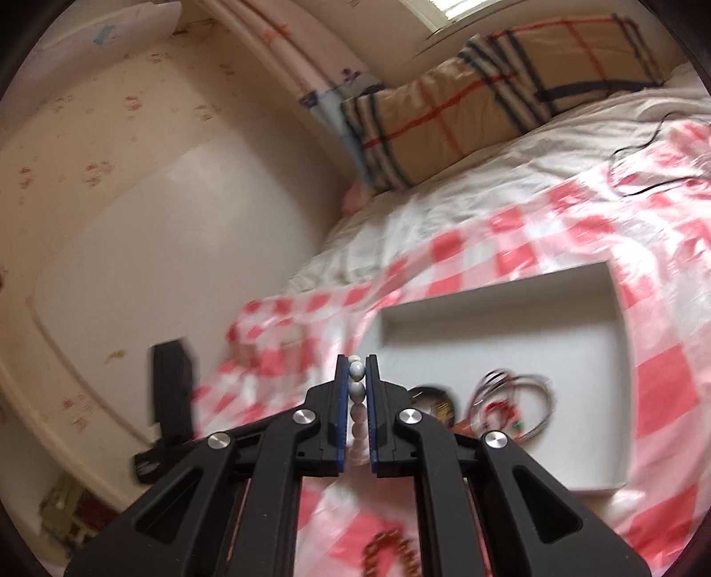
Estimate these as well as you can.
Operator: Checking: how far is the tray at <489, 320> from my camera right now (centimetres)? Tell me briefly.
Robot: Approximately 26 cm.
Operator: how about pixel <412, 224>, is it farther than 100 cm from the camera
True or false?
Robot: false
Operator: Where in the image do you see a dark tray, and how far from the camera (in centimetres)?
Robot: I can't answer that: there isn't a dark tray in the photo.
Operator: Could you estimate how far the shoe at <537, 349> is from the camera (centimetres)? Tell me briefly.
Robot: There isn't a shoe in this view.
